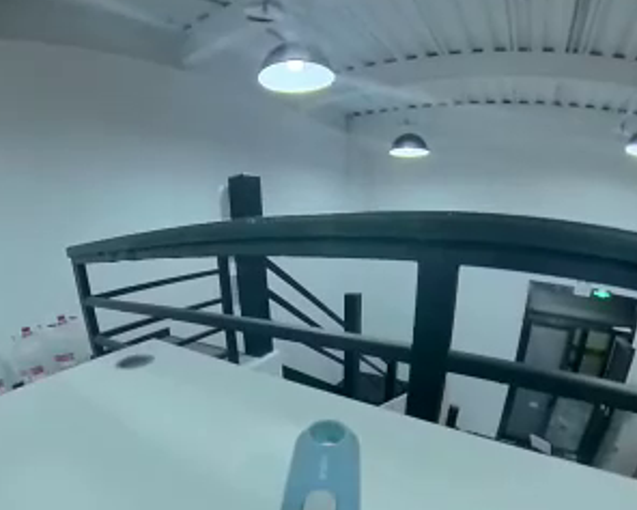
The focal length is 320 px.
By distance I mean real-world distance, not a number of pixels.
So how far is point (536, 427) from point (323, 162)? 6.13 metres.
Range to point (323, 162)? 5.27 metres.
I want to know how far point (276, 203) is from point (201, 446). 4.36 metres.
Which one's further back, point (431, 173) or point (48, 319)? Point (431, 173).
how much deeper in the frame is point (528, 106) than point (201, 446) 4.14 metres.
What's the depth to point (536, 427)? 4.97 metres.
Could you estimate how far point (276, 203) is from the camera? 4.51 metres.
